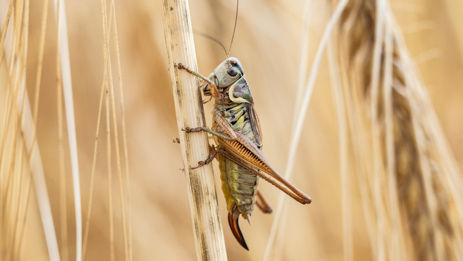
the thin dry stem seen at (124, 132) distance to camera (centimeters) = 4.0
